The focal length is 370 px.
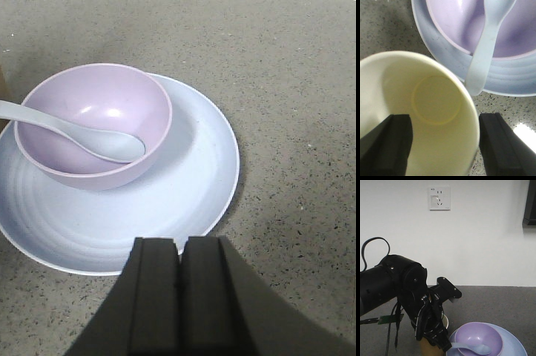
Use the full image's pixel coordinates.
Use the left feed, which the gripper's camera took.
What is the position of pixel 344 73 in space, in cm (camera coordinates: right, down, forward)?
(20.0, -12.5, 43.9)

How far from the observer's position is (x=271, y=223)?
32.7cm

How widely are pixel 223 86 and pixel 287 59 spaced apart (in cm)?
9.7

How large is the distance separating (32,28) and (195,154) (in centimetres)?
30.2

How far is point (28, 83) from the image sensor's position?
42.6 centimetres

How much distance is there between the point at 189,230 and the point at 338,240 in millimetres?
129

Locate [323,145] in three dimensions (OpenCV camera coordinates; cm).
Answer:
(15.0, -3.3, 37.7)

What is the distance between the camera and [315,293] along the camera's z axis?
29.5 cm

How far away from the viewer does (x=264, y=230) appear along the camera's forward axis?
1.060 ft

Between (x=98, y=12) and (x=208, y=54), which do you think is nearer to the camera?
(x=208, y=54)

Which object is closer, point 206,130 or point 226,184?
point 226,184

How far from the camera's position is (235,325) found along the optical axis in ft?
0.26

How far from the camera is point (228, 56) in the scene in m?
0.46

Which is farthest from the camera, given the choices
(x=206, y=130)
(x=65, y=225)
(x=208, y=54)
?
(x=208, y=54)

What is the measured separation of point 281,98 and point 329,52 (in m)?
0.11

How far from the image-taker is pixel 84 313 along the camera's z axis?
0.936ft

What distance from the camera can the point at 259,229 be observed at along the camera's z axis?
32.4 centimetres
